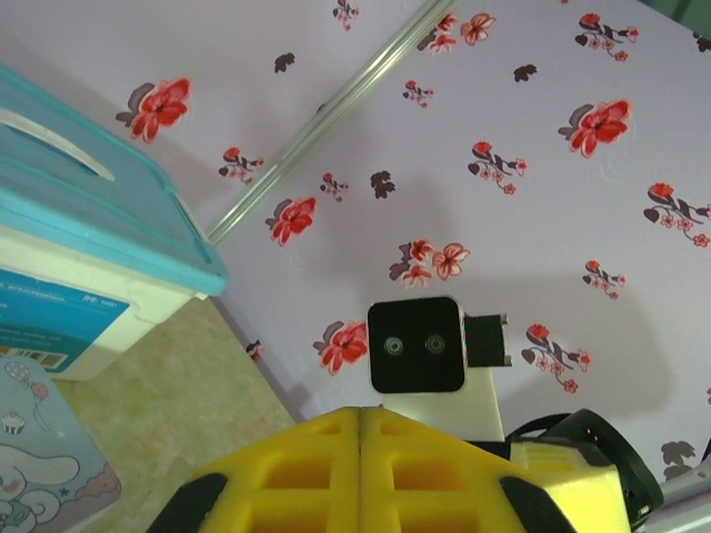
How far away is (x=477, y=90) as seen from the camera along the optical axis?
82.2cm

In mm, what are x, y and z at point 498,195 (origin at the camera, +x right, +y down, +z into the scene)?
(253, -125, 773)

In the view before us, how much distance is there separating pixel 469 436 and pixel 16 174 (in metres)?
0.318

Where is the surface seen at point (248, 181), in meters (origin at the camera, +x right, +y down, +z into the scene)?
(-0.220, -0.174, 0.895)

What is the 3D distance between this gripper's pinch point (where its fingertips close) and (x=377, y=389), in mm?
98

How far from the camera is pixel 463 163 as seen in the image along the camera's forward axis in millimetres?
804

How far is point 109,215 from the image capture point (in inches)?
13.49

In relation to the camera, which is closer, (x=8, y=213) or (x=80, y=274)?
(x=8, y=213)

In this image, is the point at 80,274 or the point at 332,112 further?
the point at 332,112

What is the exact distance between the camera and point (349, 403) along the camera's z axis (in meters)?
0.780

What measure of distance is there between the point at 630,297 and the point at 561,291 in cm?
10.0

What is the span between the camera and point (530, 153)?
0.771 metres

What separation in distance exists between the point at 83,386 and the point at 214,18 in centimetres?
50.7

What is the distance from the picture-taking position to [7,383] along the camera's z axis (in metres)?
0.289

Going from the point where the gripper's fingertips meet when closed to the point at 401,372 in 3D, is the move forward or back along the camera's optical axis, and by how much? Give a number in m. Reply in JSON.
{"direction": "forward", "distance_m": 0.093}

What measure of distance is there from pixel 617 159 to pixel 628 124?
0.213 ft

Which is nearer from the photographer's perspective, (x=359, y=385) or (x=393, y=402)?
(x=393, y=402)

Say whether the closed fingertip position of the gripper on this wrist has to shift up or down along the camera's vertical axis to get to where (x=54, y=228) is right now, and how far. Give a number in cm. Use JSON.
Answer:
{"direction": "up", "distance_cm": 5.5}

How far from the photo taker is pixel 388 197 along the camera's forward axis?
0.835 metres

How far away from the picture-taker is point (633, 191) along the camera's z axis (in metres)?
0.710

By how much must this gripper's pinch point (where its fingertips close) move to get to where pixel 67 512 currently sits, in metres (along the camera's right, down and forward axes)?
(-0.173, 0.117, 0.163)

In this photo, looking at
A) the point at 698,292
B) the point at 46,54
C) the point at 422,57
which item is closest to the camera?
the point at 46,54

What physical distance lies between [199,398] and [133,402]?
109 millimetres

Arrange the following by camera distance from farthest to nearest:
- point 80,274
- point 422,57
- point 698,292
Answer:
1. point 422,57
2. point 698,292
3. point 80,274

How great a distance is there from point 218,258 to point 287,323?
1.333 feet

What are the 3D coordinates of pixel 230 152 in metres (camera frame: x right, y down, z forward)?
(-0.232, -0.211, 0.809)

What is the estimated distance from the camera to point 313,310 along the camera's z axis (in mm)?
837
